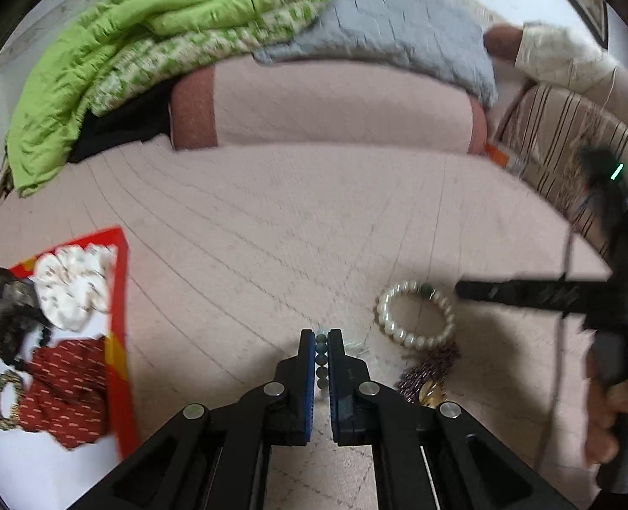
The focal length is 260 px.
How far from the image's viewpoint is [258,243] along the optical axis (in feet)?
0.79

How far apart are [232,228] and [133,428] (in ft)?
0.66

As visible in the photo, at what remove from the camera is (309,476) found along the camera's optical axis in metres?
0.10

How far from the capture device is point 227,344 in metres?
0.16

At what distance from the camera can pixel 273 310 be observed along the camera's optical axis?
0.19 m

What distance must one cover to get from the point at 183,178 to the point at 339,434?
37.1cm

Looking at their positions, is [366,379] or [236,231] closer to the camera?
[366,379]

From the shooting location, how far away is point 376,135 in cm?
51.6

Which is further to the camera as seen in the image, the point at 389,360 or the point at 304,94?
the point at 304,94

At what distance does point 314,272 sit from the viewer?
22.2cm

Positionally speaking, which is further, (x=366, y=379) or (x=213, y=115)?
(x=213, y=115)

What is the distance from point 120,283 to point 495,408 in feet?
1.02

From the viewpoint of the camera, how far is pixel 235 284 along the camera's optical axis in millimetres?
203

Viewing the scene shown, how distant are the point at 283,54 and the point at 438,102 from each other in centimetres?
38.0

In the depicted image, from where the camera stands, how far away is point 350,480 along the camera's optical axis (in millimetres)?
104

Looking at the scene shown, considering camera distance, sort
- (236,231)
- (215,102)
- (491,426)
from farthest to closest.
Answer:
(215,102) → (236,231) → (491,426)

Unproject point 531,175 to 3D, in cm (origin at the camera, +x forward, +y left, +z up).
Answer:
(50.6, -59.6, 23.3)

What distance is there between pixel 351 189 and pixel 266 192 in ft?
0.36

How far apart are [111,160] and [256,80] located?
0.31 metres

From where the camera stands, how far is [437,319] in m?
0.20

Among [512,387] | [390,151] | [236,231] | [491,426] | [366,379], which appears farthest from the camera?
[390,151]

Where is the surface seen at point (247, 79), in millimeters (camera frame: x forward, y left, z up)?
(403, 129, 336)

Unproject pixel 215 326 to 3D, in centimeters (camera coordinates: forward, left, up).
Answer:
(17.3, 7.1, -5.1)
